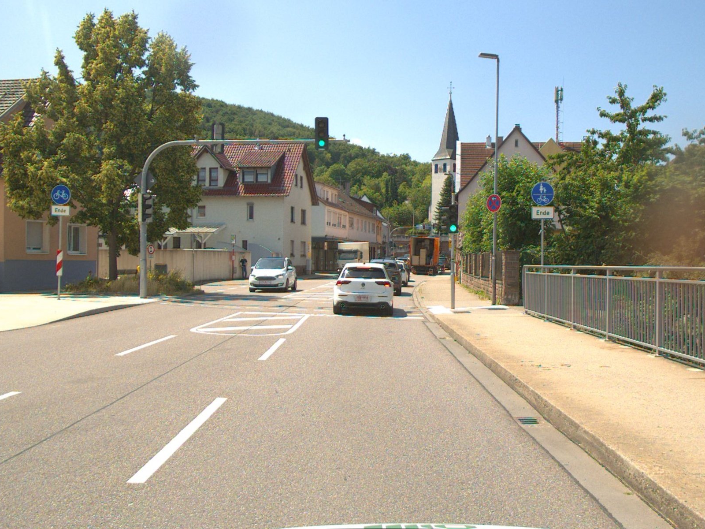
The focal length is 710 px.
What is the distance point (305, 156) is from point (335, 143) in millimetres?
43838

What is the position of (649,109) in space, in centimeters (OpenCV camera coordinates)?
(1012, -505, 2387)

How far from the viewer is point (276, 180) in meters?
63.0

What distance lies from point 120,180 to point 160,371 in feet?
61.3

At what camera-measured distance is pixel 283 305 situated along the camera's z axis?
23917 millimetres

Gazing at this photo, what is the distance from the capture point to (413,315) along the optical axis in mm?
20847

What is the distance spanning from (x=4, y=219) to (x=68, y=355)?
23.1 metres

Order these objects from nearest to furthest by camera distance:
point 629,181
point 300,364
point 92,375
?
point 92,375 < point 300,364 < point 629,181

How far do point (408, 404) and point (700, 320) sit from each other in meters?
4.46

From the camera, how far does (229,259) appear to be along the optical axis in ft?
167

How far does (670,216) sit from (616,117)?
14.2 feet

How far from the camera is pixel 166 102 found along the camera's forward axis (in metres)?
29.7

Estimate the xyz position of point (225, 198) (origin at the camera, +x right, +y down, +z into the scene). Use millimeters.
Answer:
(-11194, -5546, 63294)

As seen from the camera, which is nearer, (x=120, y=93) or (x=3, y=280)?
(x=120, y=93)

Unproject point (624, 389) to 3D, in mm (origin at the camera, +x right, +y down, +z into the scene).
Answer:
(3026, 1335, 7820)

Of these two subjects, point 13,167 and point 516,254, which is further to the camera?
point 13,167

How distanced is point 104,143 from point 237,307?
9.52 meters

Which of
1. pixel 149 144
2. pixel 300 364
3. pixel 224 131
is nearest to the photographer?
pixel 300 364

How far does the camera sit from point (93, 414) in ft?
23.1

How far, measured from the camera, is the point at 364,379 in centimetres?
947

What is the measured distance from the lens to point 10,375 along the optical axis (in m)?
9.17

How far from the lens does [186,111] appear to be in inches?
1142

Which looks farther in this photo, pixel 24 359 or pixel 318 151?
pixel 318 151
